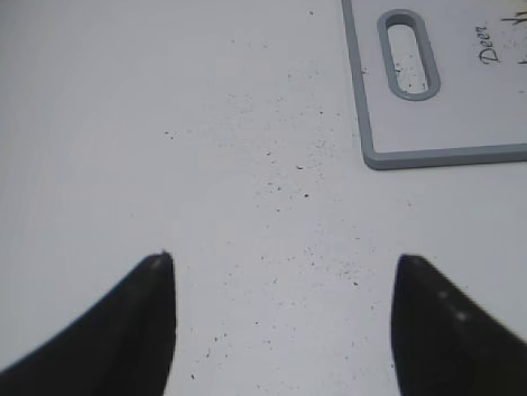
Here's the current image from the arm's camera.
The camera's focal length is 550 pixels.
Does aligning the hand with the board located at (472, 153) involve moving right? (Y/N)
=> Y
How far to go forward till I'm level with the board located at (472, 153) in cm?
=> 26.8 cm
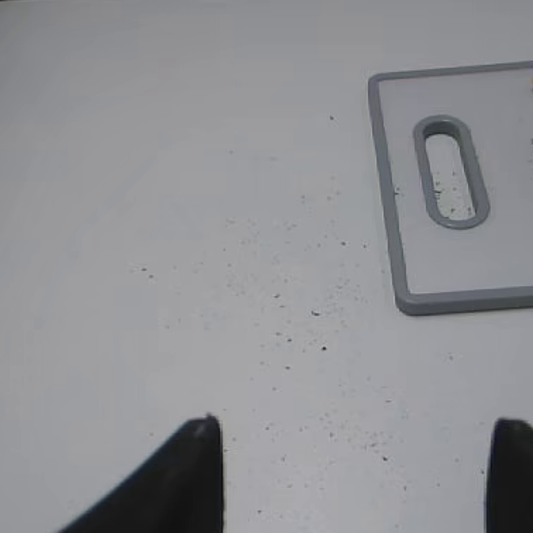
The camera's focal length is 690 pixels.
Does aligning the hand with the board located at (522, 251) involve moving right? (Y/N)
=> Y
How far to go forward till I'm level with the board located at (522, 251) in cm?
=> 30.4 cm
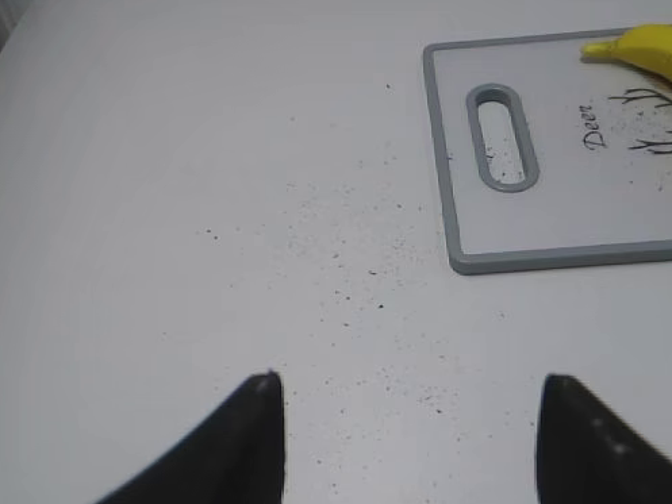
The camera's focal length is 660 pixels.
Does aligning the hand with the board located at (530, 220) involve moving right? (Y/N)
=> Y
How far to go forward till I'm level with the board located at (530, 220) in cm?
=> 30.2 cm
